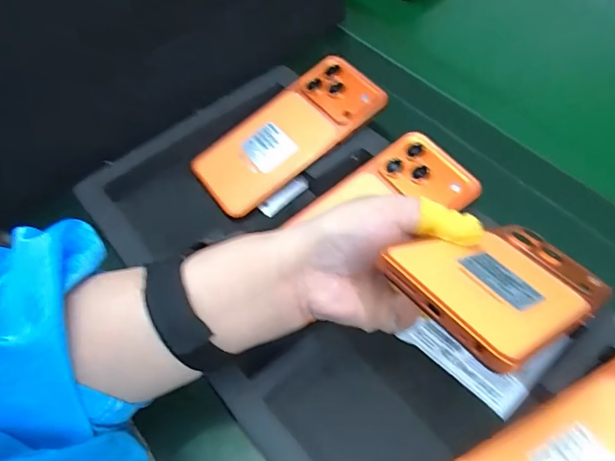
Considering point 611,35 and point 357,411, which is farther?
point 611,35

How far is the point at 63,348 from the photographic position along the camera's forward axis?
23.4 centimetres

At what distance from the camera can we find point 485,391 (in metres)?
0.275

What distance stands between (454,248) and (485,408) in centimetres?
11.3

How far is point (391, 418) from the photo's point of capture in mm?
281

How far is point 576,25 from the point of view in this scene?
0.687 meters

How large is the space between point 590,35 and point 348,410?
703 millimetres

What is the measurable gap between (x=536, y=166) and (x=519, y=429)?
0.237m

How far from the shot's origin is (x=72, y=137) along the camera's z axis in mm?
440

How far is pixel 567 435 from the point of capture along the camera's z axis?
9.02 inches

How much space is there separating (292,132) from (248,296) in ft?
0.683

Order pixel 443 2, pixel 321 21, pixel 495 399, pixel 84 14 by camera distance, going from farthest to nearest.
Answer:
pixel 443 2, pixel 321 21, pixel 84 14, pixel 495 399

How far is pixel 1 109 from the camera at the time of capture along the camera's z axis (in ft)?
1.363

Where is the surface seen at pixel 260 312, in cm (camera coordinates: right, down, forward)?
(-2.3, 4.3, 23.4)

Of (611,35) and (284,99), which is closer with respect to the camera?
(284,99)

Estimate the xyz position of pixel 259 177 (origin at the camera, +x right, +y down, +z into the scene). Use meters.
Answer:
(-0.038, -0.042, 0.398)

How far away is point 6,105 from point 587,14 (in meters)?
0.730

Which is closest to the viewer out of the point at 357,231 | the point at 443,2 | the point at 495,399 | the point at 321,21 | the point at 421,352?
the point at 357,231

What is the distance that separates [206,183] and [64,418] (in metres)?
0.221

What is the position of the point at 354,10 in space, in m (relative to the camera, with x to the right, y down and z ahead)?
(0.063, -0.273, 0.615)

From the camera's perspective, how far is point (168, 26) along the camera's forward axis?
0.411 metres

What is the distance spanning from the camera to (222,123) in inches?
16.88

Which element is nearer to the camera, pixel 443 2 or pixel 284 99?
pixel 284 99
